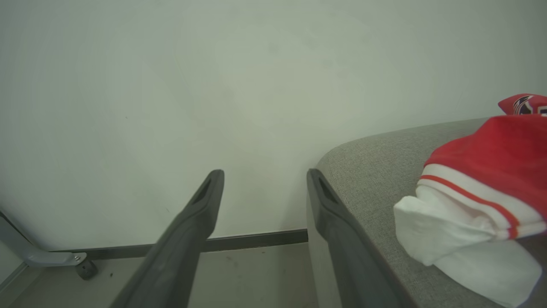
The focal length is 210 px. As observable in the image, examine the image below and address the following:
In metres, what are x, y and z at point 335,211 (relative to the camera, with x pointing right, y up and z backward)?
(0.025, -0.023, -0.082)

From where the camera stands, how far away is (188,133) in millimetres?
424

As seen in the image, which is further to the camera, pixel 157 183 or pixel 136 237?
pixel 136 237

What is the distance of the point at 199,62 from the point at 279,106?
0.159 m

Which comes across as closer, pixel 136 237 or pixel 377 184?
pixel 377 184

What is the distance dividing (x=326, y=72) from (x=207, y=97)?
0.218m

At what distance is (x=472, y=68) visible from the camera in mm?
340

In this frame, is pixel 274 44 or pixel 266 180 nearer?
pixel 274 44

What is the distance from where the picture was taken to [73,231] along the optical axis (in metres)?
0.587

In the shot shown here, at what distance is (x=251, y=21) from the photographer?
32.4 cm

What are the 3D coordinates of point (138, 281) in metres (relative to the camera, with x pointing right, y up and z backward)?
(-0.036, -0.034, -0.054)

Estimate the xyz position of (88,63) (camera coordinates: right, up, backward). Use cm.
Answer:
(-33.5, 16.5, -36.2)

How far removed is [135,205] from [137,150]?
6.67 inches

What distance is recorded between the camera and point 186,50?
34.8 centimetres

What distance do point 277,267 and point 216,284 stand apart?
0.156m

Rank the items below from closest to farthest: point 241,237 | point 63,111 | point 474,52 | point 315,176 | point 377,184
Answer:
1. point 315,176
2. point 377,184
3. point 474,52
4. point 63,111
5. point 241,237

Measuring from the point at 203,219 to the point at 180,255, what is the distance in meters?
0.017

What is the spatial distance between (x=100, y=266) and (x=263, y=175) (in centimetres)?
60.5

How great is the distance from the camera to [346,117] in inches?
15.51

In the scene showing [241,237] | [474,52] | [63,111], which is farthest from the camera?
[241,237]

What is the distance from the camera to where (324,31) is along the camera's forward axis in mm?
327

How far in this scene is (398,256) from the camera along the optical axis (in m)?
0.162

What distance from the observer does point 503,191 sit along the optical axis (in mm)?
100
